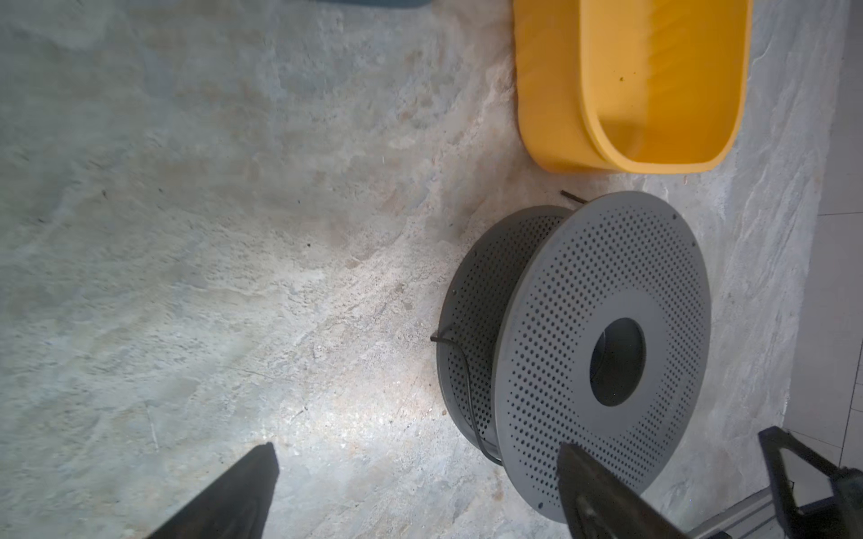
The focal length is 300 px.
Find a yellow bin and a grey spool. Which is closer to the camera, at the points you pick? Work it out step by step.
Yellow bin: pixel (630, 72), depth ≈ 25.5 cm
Grey spool: pixel (609, 300), depth ≈ 18.5 cm
Comparison: 18.5 < 25.5
Closer: grey spool
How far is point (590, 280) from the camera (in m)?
0.176
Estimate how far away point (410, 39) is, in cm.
18.5
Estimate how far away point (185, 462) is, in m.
0.163
